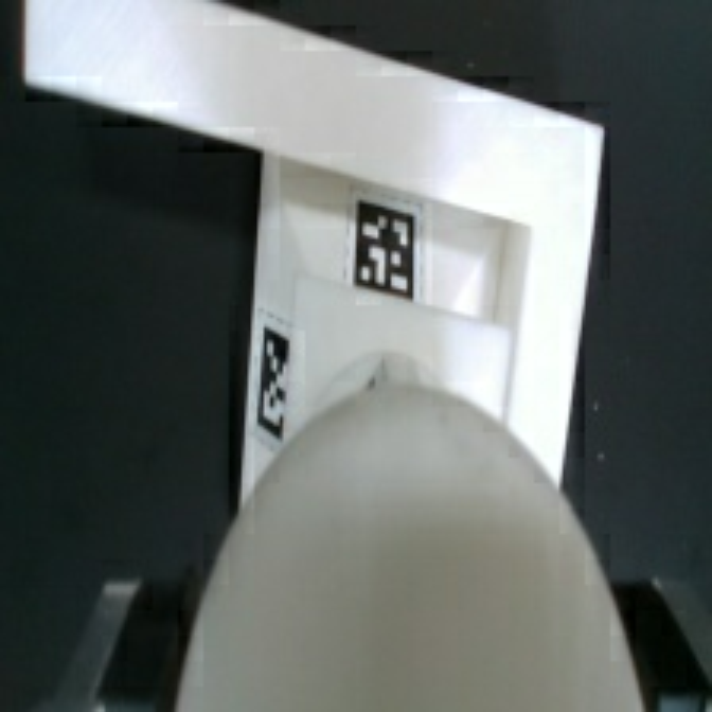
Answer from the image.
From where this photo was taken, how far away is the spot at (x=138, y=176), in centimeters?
17.8 cm
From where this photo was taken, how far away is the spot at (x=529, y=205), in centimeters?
16.0 cm
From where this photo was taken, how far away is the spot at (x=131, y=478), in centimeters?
19.0 cm
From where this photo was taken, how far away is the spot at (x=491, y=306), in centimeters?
18.0 cm
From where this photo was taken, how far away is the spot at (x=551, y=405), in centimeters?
16.8 cm
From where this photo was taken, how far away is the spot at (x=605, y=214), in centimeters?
19.3 cm
